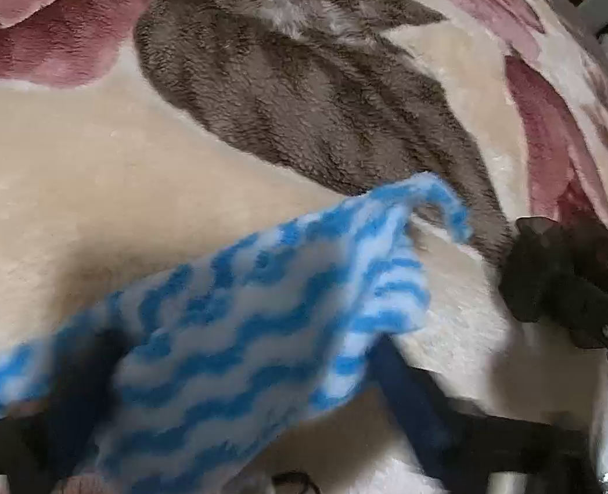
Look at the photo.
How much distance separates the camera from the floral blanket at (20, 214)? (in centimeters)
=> 11.7 cm
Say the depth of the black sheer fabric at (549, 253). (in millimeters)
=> 141 mm
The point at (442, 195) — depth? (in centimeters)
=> 11.7 cm
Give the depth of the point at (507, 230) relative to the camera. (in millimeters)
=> 199 mm
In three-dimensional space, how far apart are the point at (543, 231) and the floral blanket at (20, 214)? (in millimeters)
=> 243 mm
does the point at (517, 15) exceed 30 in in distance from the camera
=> No
